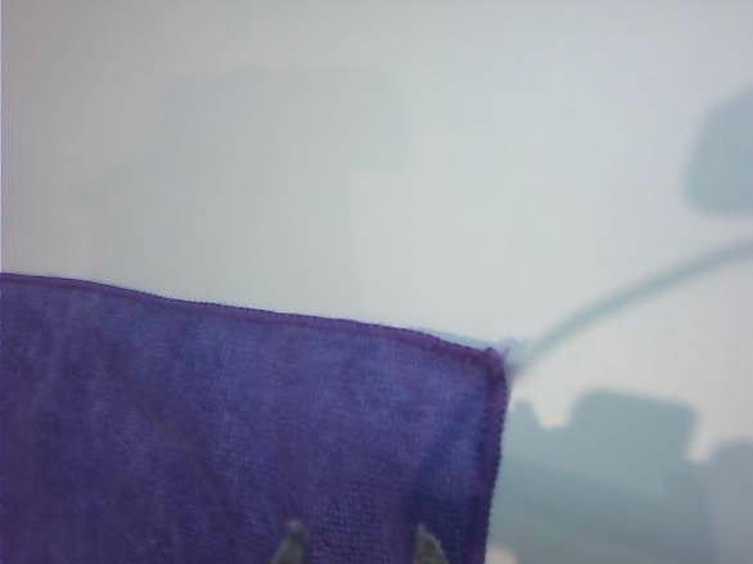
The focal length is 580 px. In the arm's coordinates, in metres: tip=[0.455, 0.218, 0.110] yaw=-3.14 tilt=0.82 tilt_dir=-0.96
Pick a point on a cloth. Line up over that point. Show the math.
Cloth: pixel (172, 427)
Going straight down, the gripper lands at: (513, 475)
Error right in the image ≈ -0.119 m
Error up in the image ≈ 0.004 m
Image right, in the arm's axes = (cos(yaw), sin(yaw)) = (cos(-3.14), sin(-3.14)) = (-1.000, -0.002)
Image up, in the arm's axes = (-sin(yaw), cos(yaw)) = (0.002, -1.000)
Move = error right × image right + error up × image up = -0.119 × (-1.000, -0.002) + 0.004 × (0.002, -1.000) = (0.119, -0.004) m
Target = tip + move = (0.455, 0.218) + (0.119, -0.004) = (0.574, 0.214) m
Distance to move = √(0.119² + (-0.004)²) = 0.119 m
Lined up already (within 0.02 m)? 0.119 ≥ 0.02, so no
